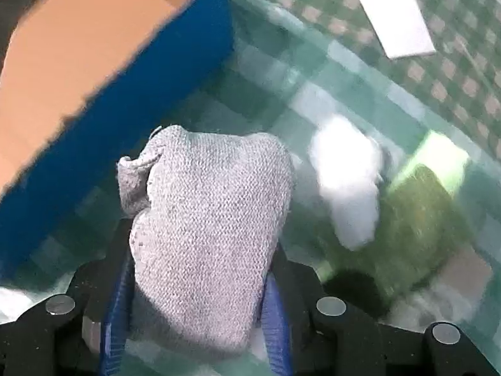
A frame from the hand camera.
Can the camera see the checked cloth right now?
Yes
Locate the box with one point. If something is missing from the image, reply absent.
(109, 39)
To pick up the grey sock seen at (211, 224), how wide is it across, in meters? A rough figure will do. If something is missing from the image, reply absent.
Roughly 0.04 metres.
